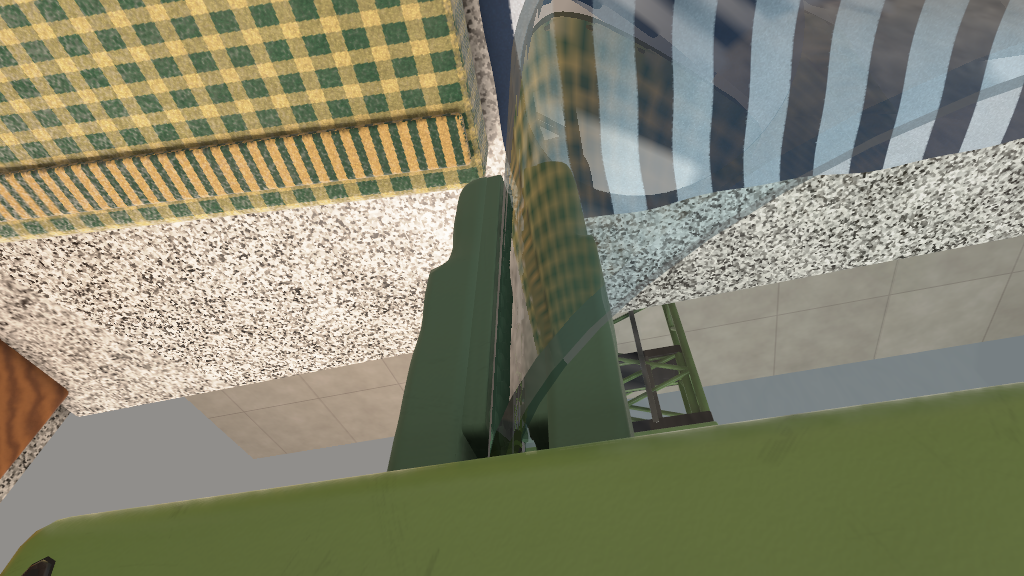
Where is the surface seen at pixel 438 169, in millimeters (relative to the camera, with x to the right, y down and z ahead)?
(-84, -135, 598)

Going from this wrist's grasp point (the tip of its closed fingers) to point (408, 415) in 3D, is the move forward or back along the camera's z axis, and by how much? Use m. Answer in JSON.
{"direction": "back", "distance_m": 0.069}

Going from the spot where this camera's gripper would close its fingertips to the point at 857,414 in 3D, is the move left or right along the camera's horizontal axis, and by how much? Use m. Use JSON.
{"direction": "right", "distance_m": 0.026}

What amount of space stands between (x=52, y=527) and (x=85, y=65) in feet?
2.132

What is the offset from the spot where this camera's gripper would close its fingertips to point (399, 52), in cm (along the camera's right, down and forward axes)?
(-11.4, -20.0, 37.3)

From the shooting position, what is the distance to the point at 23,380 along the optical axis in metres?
0.964

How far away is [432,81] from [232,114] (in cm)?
22.0

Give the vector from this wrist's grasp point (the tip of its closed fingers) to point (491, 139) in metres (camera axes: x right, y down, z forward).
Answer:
(-0.030, -0.161, 0.538)

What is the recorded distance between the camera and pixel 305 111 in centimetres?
55.6

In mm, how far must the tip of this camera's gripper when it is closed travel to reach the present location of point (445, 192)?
607

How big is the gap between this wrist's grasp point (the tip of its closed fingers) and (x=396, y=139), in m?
0.456

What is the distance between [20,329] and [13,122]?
544 millimetres

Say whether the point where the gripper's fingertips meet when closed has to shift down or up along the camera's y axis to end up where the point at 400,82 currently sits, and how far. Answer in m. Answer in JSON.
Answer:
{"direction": "up", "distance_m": 0.178}

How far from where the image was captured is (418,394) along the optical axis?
0.077 m

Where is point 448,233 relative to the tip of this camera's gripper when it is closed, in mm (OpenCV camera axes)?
(-97, -50, 636)

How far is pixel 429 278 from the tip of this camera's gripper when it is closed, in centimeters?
5.7

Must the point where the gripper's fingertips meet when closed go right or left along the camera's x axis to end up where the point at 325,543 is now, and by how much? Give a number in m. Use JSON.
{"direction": "left", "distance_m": 0.021}

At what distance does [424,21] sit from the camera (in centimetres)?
49.7

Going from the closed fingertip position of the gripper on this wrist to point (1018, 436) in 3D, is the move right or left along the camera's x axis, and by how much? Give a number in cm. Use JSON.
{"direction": "right", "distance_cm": 3.5}

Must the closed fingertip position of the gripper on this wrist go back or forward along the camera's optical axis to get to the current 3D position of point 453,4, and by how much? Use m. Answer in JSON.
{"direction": "forward", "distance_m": 0.359}
